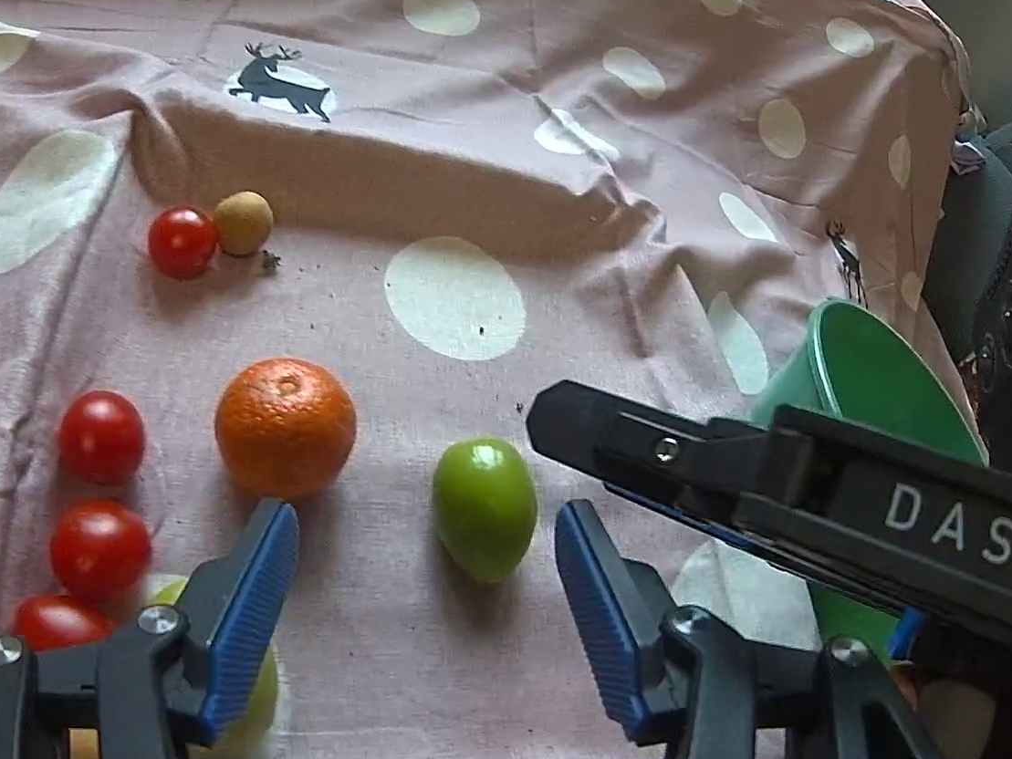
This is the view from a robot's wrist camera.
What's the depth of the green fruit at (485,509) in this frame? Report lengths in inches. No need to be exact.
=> I'd say 6 inches.
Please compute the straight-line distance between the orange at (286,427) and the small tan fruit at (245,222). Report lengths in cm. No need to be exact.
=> The distance is about 10 centimeters.
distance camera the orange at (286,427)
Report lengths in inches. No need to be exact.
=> 6 inches, roughly.
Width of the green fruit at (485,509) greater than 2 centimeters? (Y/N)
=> Y.
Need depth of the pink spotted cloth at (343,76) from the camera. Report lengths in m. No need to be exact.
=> The pink spotted cloth at (343,76) sits about 0.32 meters away.
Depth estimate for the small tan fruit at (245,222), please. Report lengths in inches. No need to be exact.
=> Roughly 8 inches from the viewpoint.
